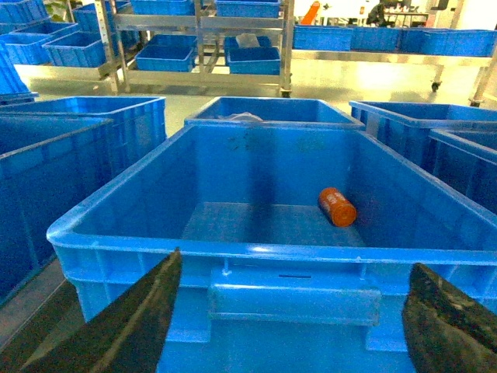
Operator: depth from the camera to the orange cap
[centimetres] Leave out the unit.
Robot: 54.2
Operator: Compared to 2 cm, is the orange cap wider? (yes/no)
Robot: Yes.
